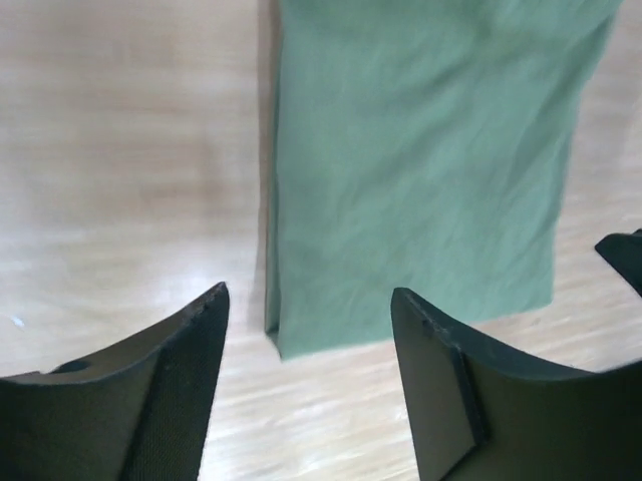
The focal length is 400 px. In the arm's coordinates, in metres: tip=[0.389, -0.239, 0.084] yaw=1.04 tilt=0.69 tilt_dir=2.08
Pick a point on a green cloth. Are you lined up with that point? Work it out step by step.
Green cloth: at (424, 120)
Going straight down, the gripper lands at: (263, 242)
Offset right in the image ≈ 0.095 m
Offset up in the image ≈ 0.063 m
Image right, in the arm's axes = (cos(yaw), sin(yaw)) = (cos(1.04), sin(1.04)) = (0.506, 0.862)
Image up, in the arm's axes = (-sin(yaw), cos(yaw)) = (-0.862, 0.506)
Move = offset right * image right + offset up * image up = 0.095 * (0.506, 0.862) + 0.063 * (-0.862, 0.506) = (-0.006, 0.114) m
Target = tip + move = (0.389, -0.239) + (-0.006, 0.114) = (0.383, -0.125) m
Length of the move = sqrt((-0.006)^2 + 0.114^2) = 0.114 m
Lined up (within 0.02 m)? 0.114 >= 0.02, so no
